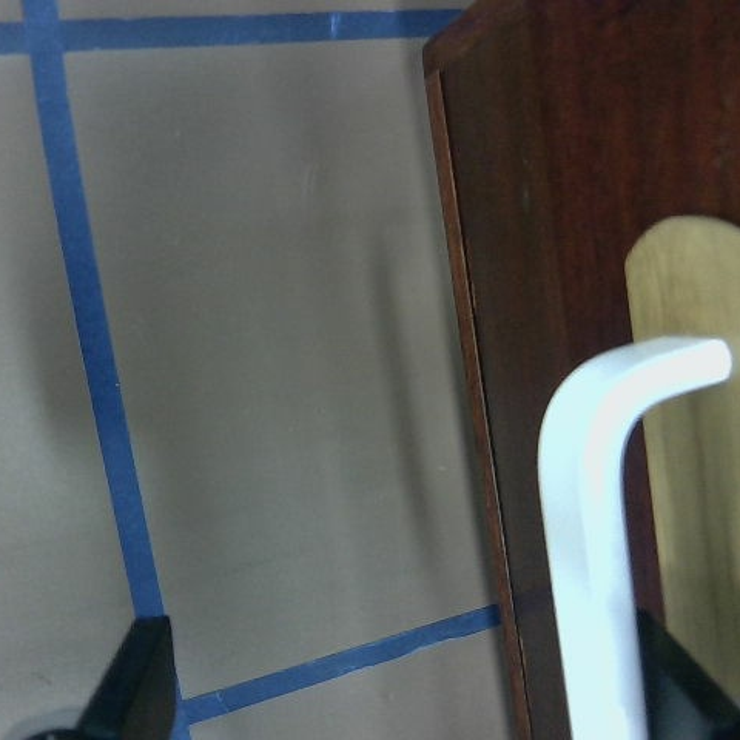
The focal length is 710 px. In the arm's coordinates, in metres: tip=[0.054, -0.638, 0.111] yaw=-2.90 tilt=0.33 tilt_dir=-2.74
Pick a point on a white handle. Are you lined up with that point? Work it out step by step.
White handle: at (594, 412)
Spot straight below the gripper: (269, 509)
Offset right in the image: about 0.032 m
Offset up in the image: about 0.050 m
Image right, in the arm's axes = (cos(yaw), sin(yaw)) = (cos(-2.90), sin(-2.90)) = (-0.971, -0.239)
Image up, in the arm's axes = (-sin(yaw), cos(yaw)) = (0.239, -0.971)
Move = offset right * image right + offset up * image up = 0.032 * (-0.971, -0.239) + 0.050 * (0.239, -0.971) = (-0.019, -0.056) m
Target = tip + move = (0.054, -0.638) + (-0.019, -0.056) = (0.035, -0.694) m
Distance to move = sqrt((-0.019)^2 + (-0.056)^2) = 0.059 m
Lined up (within 0.02 m)? 0.059 >= 0.02, so no
